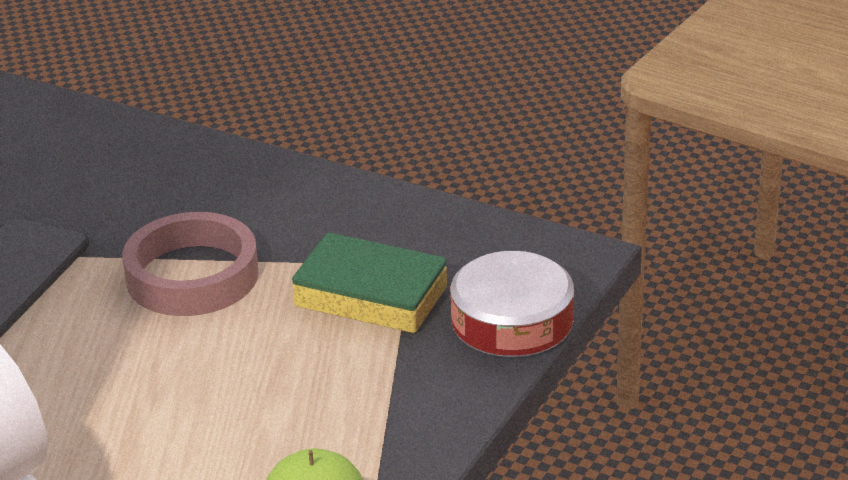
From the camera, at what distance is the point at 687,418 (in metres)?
2.380

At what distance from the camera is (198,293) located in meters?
1.356

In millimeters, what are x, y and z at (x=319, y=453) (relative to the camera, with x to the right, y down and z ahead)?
(-62, 128, 1155)

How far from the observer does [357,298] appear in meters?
1.342

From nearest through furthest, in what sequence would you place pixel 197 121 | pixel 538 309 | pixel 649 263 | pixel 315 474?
pixel 315 474, pixel 538 309, pixel 649 263, pixel 197 121

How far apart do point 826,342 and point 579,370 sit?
0.325 metres

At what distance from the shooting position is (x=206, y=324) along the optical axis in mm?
1358

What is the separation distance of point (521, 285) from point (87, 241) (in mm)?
336

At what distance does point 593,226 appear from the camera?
2726mm

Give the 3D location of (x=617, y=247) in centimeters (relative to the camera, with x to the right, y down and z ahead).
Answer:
(14.2, 0.6, 142.2)

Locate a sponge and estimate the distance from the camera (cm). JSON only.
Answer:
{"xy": [370, 282], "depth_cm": 134.9}

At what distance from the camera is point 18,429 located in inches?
43.21

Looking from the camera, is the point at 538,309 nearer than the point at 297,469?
No

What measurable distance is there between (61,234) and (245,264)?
15.9cm

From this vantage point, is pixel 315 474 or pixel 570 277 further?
pixel 570 277

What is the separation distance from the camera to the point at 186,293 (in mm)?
1355

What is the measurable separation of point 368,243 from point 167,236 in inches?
6.05

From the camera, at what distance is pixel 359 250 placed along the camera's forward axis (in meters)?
1.381
